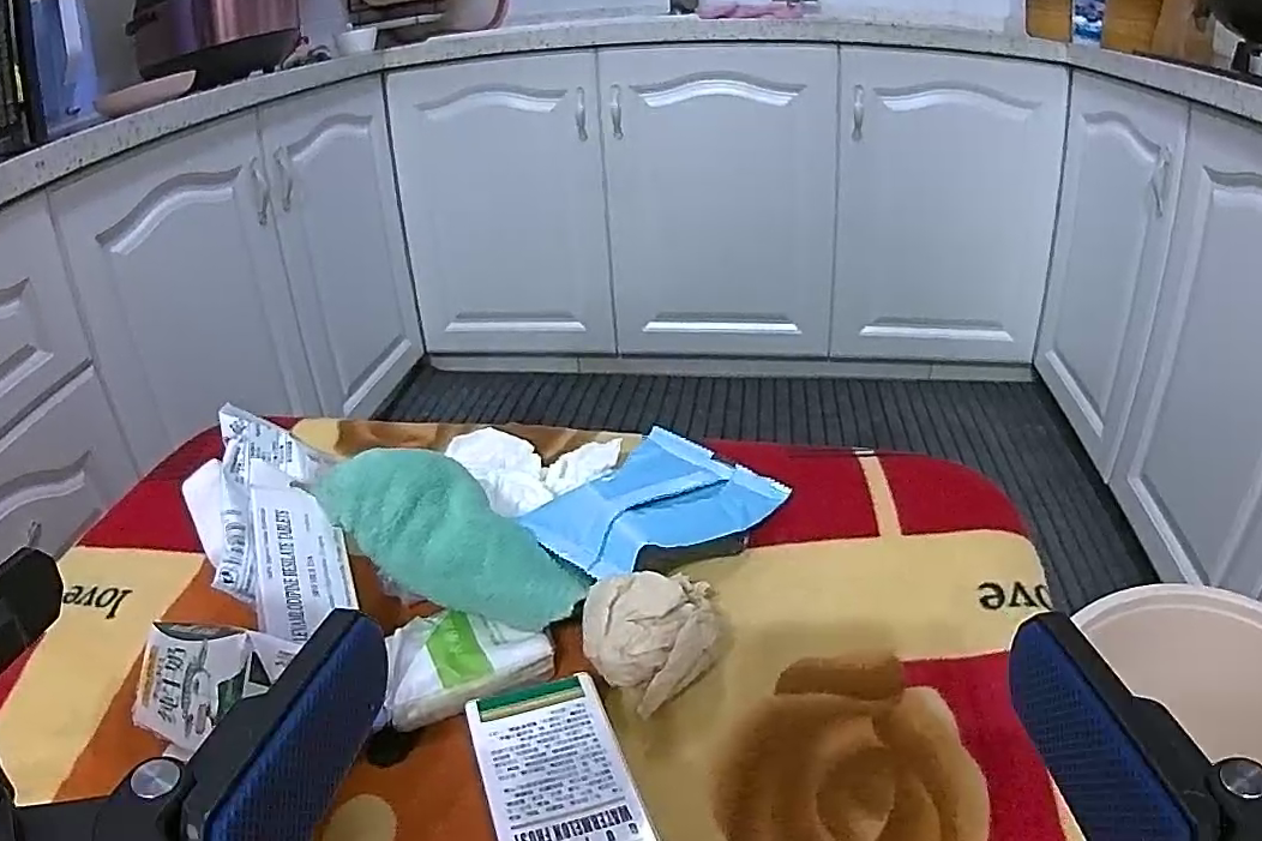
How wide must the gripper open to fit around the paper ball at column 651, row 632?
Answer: 2.3 inches
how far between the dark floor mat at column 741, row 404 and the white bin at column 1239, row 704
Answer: 46.8 inches
